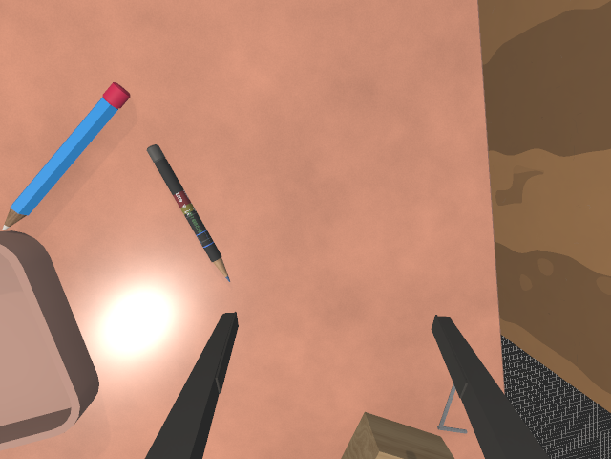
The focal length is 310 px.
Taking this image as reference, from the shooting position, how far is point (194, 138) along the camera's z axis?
0.193 meters

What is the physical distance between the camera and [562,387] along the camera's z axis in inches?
46.93

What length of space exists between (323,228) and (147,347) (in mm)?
145

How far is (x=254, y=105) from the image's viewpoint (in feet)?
0.633

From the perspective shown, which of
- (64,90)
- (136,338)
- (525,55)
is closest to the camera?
(64,90)

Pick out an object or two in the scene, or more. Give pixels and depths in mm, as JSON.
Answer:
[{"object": "pen", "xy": [186, 207], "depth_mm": 193}, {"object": "pencil", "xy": [68, 153], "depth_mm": 179}, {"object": "hex key", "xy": [445, 415], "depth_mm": 244}]

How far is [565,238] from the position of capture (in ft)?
1.715

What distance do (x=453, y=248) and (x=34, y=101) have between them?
279mm

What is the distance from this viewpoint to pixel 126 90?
0.184 metres

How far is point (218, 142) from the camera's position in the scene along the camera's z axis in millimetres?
195

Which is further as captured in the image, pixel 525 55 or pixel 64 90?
pixel 525 55

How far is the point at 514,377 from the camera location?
116.2 cm

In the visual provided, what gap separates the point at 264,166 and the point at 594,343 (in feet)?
2.054

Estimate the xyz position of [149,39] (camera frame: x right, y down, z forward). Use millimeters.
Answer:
(-90, -110, 181)

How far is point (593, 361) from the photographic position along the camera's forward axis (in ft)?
1.697

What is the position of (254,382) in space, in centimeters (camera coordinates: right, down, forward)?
(-3.7, 11.1, 22.6)

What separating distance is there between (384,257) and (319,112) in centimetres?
10.6

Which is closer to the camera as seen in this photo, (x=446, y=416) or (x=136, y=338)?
(x=136, y=338)
